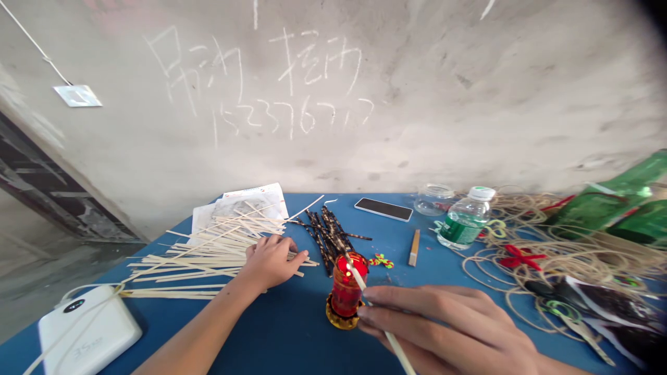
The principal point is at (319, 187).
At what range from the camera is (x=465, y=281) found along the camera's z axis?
298 mm

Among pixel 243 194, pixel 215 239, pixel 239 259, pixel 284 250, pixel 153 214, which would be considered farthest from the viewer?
pixel 153 214

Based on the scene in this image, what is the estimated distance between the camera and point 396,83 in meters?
0.448

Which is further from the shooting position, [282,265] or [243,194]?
[243,194]

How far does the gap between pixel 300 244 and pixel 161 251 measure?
1.052 ft

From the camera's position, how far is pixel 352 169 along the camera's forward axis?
622 mm

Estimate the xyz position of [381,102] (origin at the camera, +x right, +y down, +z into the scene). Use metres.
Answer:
(0.182, -0.330, 0.480)

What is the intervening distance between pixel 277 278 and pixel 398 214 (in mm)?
398

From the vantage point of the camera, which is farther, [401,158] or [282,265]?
[401,158]

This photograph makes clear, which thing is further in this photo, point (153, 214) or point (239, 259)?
point (153, 214)

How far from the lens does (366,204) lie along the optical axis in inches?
21.58

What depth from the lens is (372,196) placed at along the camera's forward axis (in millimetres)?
621

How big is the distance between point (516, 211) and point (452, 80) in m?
0.515

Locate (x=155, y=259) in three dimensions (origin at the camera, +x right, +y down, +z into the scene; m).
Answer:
(-0.350, 0.204, 0.346)

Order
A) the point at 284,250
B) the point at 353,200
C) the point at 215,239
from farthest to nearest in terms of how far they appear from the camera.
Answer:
the point at 353,200, the point at 215,239, the point at 284,250

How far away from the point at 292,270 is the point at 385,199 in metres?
0.440

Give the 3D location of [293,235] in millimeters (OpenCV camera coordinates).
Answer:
(-68, 168, 424)

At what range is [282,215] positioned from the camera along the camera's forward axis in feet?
1.670

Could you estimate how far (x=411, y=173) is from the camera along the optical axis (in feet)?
2.025

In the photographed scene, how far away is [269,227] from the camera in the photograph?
445 millimetres

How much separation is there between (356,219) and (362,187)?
23.5cm

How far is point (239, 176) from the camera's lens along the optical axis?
27.25 inches

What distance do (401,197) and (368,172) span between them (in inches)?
6.77
